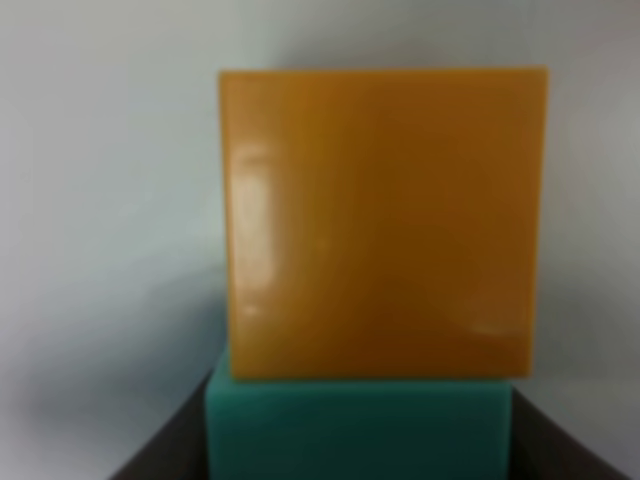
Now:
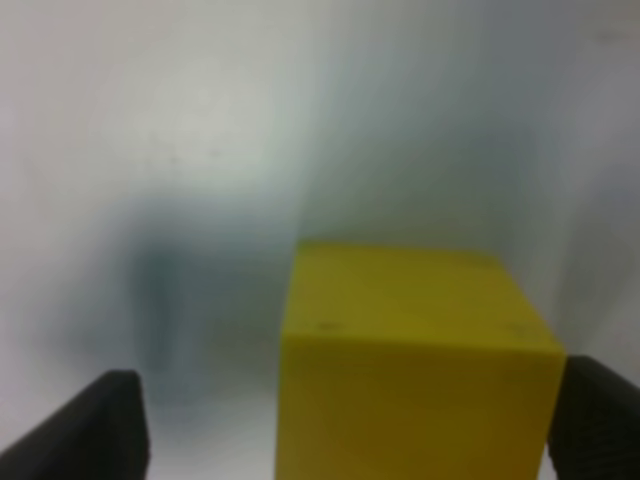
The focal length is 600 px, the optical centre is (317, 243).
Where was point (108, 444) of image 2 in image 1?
on the gripper
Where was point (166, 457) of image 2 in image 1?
out of view
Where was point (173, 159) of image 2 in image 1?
out of view
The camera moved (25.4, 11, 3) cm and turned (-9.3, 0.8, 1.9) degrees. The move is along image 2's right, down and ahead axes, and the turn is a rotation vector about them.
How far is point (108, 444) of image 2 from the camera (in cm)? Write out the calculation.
In image 1: it moves with the camera, so can't triangulate
Depth by eye ≈ 11.4 cm
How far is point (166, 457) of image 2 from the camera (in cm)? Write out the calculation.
In image 1: out of view, so can't triangulate
Depth by eye ≈ 14.3 cm
